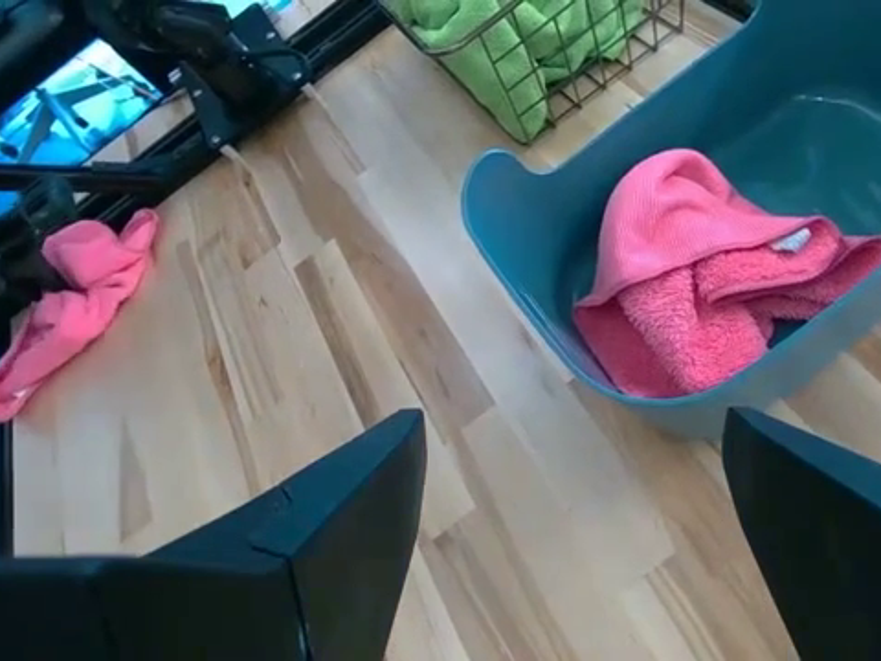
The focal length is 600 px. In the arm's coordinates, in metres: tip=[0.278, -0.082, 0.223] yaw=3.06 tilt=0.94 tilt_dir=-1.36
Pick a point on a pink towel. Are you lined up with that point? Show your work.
Pink towel: pixel (718, 267)
Where the gripper would land, going straight down: (721, 587)
Gap right in the picture ≈ 0.028 m
Gap up in the picture ≈ 0.154 m
Picture right, in the arm's axes = (cos(yaw), sin(yaw)) = (cos(3.06), sin(3.06)) = (-0.997, 0.082)
Picture up, in the arm's axes = (-sin(yaw), cos(yaw)) = (-0.082, -0.997)
Move = gap right * picture right + gap up * picture up = 0.028 * (-0.997, 0.082) + 0.154 * (-0.082, -0.997) = (-0.041, -0.151) m
New position = tip + move = (0.278, -0.082) + (-0.041, -0.151) = (0.237, -0.233) m
Distance to move = sqrt((-0.041)^2 + (-0.151)^2) = 0.156 m
Lined up (within 0.02 m)? 0.156 >= 0.02, so no
